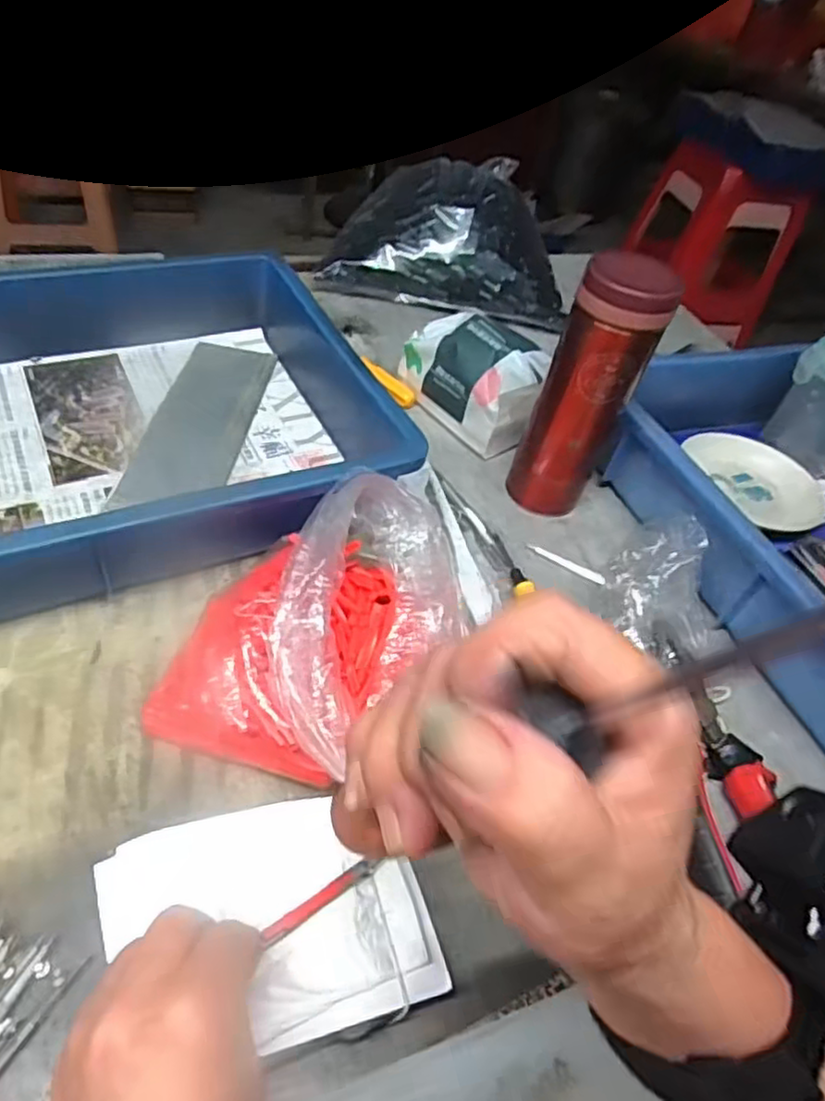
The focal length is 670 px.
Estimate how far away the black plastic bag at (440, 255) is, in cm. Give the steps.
Endpoints: (316, 272), (564, 317)
Actual size ≈ 26.6 cm
Apparent size = √((564 - 316)² + (317 - 272)²) = 252 px
Depth = focal length × actual size / apparent size = 670 × 26.6 / 252 = 70.7 cm
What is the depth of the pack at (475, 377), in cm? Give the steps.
Endpoints: (408, 338), (527, 427)
Actual size ≈ 12.8 cm
Apparent size = √((527 - 408)² + (427 - 338)²) = 149 px
Depth = focal length × actual size / apparent size = 670 × 12.8 / 149 = 57.6 cm
